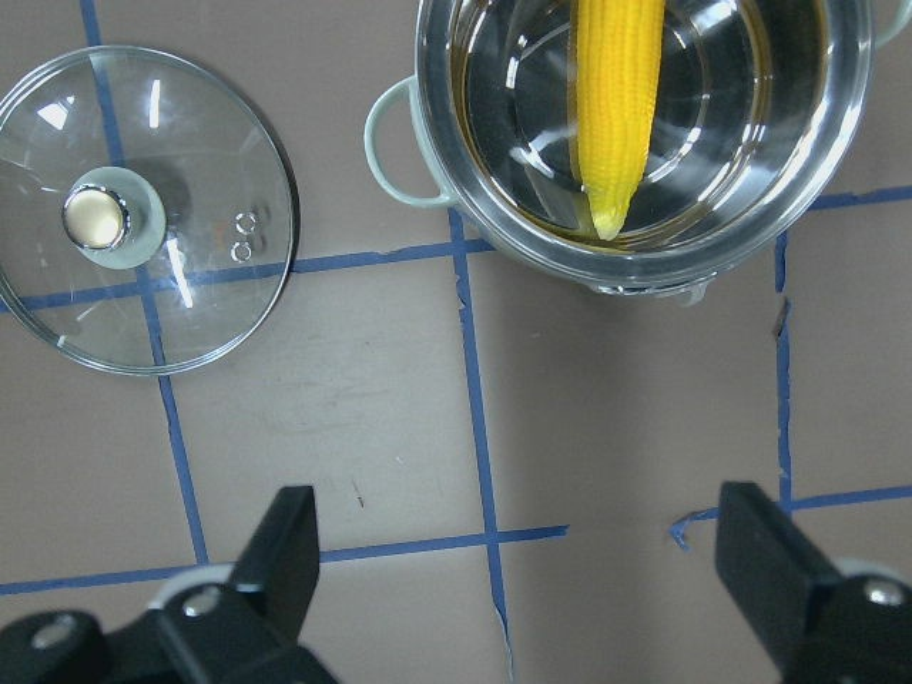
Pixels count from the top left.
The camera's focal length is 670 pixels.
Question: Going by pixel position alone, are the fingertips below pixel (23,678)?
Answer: No.

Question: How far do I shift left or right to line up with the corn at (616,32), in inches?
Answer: Estimate: 3 in to the right.

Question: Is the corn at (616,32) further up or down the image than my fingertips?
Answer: In the image, the corn at (616,32) appears further up.

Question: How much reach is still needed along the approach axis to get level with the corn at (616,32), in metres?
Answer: About 0.27 m along the axis.

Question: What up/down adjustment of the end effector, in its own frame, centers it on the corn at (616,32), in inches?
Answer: Move the gripper 7 in up.

